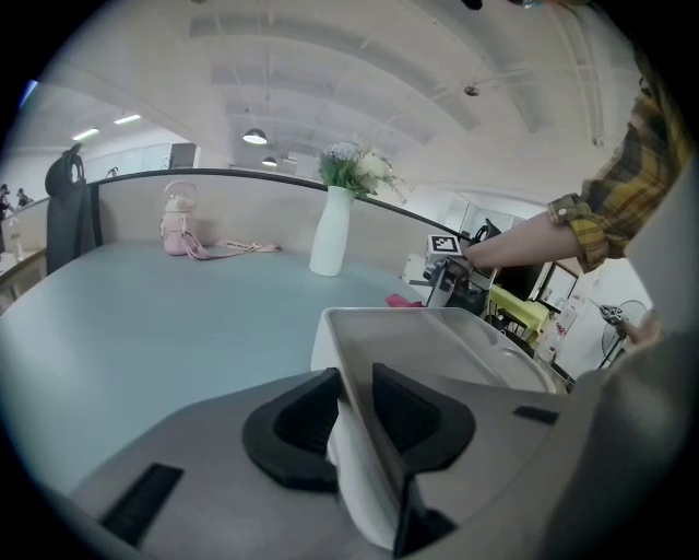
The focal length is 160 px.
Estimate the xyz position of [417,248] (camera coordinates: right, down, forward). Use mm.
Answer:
(337, -167, 802)

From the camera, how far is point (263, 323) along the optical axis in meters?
0.230

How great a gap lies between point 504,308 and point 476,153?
330.8 cm

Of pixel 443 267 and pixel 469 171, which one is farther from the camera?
pixel 469 171

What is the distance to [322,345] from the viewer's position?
14.2 centimetres

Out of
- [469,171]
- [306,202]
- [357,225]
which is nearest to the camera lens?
[306,202]

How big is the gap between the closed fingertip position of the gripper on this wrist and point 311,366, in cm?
8.8

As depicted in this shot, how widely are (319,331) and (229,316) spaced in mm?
171

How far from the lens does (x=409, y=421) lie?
0.063 meters

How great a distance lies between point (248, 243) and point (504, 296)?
155.5cm

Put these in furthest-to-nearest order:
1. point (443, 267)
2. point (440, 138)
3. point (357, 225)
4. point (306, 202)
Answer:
point (440, 138) → point (357, 225) → point (306, 202) → point (443, 267)

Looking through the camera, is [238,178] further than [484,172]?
No

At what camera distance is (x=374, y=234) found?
2.235 ft

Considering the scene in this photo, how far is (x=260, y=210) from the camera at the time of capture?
48.9 cm

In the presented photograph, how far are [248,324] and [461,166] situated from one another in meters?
4.207

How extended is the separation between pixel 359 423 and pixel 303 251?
0.587 metres

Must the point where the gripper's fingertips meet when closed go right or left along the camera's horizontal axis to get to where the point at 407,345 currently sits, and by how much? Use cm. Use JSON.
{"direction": "right", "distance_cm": 4.7}

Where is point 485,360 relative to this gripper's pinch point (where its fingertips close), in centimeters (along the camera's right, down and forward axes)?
(14.0, 3.4, 3.3)

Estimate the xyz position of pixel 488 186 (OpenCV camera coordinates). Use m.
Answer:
(2.473, -1.719, 2.223)

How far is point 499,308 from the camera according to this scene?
964mm

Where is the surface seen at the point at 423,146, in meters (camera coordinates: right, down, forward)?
(1.874, -3.561, 3.412)

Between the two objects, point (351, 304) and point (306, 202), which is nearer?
point (351, 304)

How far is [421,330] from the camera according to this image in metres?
0.174

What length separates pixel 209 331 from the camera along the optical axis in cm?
18.0

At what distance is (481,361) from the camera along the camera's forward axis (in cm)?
14.1

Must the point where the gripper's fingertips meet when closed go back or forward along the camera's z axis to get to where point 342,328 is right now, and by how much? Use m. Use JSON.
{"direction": "forward", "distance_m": 0.042}

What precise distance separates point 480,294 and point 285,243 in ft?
1.962
